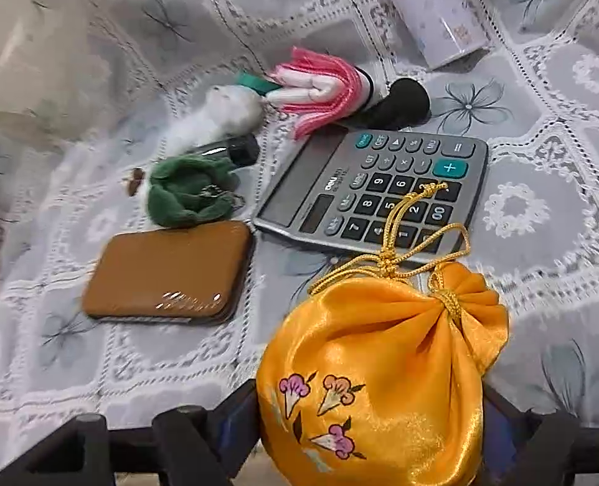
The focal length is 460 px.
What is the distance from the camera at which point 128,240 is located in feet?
1.258

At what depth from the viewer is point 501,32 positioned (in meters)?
0.392

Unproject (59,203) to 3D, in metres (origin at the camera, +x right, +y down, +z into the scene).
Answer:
(-0.295, -0.052, 0.517)

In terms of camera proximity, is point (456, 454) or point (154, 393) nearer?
point (456, 454)

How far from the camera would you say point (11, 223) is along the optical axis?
0.542 m

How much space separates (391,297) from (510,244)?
0.508ft

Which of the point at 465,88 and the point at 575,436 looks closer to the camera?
the point at 575,436

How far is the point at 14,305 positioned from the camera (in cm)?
42.2

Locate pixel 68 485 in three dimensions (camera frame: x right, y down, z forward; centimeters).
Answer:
(-3.8, 3.6, 5.9)

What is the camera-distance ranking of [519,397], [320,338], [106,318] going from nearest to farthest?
[320,338]
[519,397]
[106,318]

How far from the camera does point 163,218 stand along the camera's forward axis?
0.353m

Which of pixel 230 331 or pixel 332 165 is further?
pixel 332 165

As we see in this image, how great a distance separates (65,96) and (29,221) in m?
0.163

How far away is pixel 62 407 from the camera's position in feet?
1.045

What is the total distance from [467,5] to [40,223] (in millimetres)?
522

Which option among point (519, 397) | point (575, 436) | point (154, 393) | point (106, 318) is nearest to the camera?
point (575, 436)

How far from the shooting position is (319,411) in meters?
0.112

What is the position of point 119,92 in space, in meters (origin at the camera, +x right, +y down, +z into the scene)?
(-0.228, -0.187, 0.532)

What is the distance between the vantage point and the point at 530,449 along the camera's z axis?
0.226ft

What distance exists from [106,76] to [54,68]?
7.2 centimetres

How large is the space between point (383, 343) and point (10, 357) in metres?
0.413

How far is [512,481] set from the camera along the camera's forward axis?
6.0 cm

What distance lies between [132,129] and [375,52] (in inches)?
12.28
